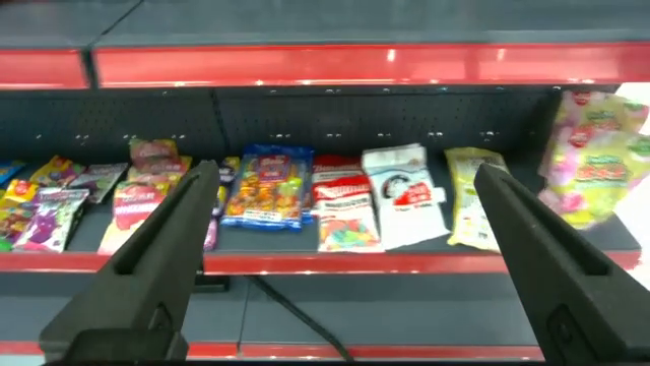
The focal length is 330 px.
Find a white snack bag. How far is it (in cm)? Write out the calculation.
Location: (407, 194)
Endpoints: (395, 147), (419, 241)
Apparent size = √((419 − 395)² + (241 − 147)²) = 97 px
True size ≈ 21.3 cm
Distance = focal length × true size ÷ apparent size = 330 × 21.3 ÷ 97 = 72.5 cm
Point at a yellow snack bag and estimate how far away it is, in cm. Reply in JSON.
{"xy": [472, 234], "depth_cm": 64.0}
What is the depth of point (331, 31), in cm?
35.5
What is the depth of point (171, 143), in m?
0.800
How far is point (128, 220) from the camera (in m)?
0.675
